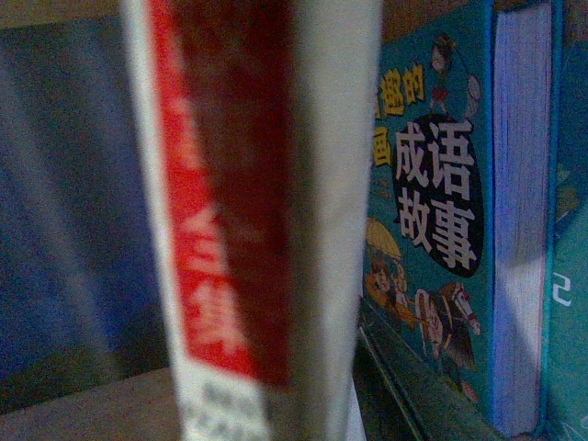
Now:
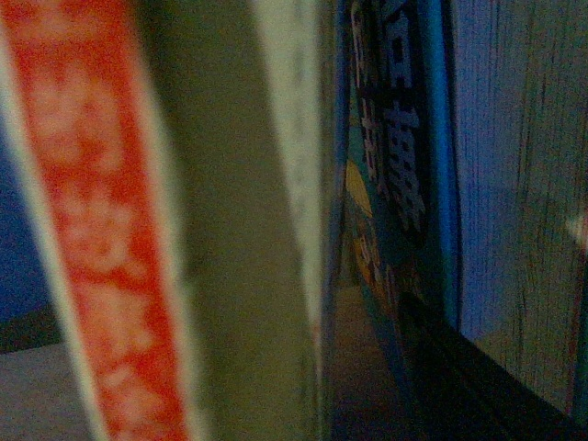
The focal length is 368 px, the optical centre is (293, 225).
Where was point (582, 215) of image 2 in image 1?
[541, 256]
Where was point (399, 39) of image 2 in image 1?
[459, 175]
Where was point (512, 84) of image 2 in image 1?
[514, 201]
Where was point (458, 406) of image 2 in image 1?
on the gripper
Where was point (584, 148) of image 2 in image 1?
[541, 226]
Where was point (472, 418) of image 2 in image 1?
on the gripper
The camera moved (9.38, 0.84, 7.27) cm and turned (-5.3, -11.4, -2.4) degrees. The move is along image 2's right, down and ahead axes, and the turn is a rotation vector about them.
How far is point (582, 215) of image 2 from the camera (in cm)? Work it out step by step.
In image 1: (541, 256)
Lens distortion: small
Without the rotation = (541, 256) rotated by (5.3, 11.4, 2.4) degrees = (663, 238)
Disparity in x = 663 − 582 = 81 px
Pixels from centre = 663 − 293 = 370 px
Depth = (focal length × move right − pixels from centre × move ahead) ÷ disparity = (368 × 9.38 − 370 × 7.27) ÷ 81 = (3451.84 − 2689.9) ÷ 81 = 761.94 ÷ 81 = 9.4 cm
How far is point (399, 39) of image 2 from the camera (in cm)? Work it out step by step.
In image 1: (459, 175)
Lens distortion: small
Without the rotation = (459, 175) rotated by (5.3, 11.4, 2.4) degrees = (564, 141)
Disparity in x = 564 − 399 = 165 px
Pixels from centre = 564 − 293 = 271 px
Depth = (focal length × move right − pixels from centre × move ahead) ÷ disparity = (368 × 9.38 − 271 × 7.27) ÷ 165 = (3451.84 − 1970.17) ÷ 165 = 1481.67 ÷ 165 = 9.0 cm
